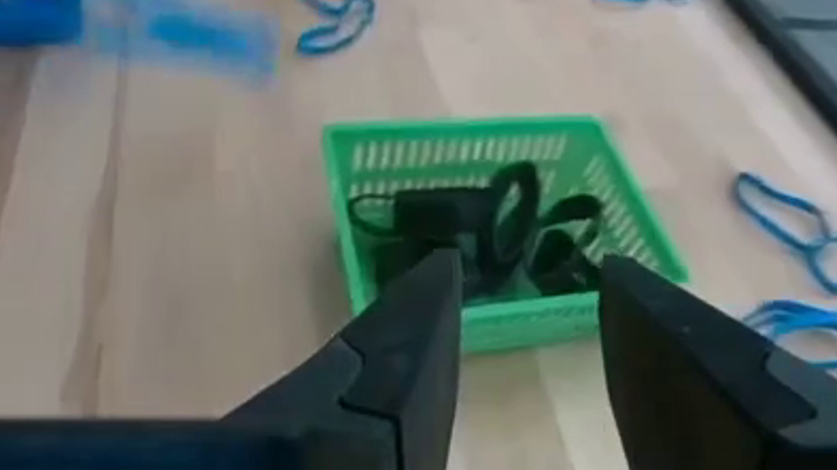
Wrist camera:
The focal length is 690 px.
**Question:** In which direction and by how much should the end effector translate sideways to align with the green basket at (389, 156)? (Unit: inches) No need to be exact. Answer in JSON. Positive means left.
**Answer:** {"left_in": 2}

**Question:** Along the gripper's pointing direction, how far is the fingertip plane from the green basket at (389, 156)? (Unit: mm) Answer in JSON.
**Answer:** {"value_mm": 228}

